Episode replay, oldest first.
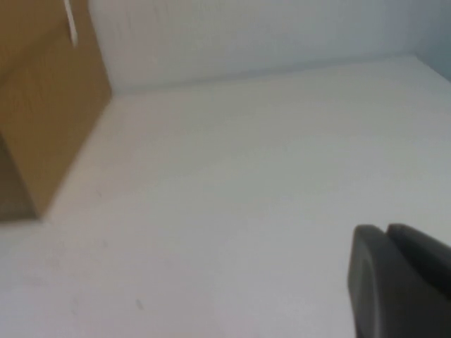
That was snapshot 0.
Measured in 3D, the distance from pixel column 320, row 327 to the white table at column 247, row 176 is 21cm.
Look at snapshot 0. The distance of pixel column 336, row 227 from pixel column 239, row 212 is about 9cm.
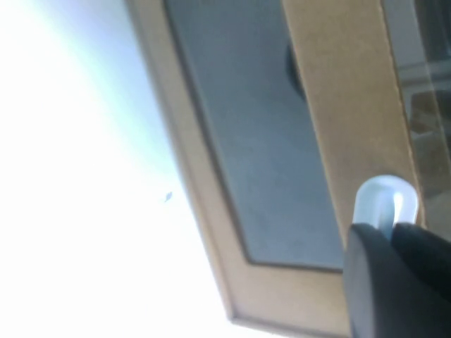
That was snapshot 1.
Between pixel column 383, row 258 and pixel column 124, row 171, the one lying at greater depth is pixel column 124, row 171.
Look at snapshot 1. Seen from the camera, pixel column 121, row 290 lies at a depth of 27cm.
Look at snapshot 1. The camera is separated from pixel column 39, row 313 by 23cm.
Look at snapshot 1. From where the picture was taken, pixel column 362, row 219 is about 12cm away.
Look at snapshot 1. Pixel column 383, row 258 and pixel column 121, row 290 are 21cm apart.
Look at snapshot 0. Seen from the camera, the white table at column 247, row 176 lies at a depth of 47cm.
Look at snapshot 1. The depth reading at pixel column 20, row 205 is 23cm.
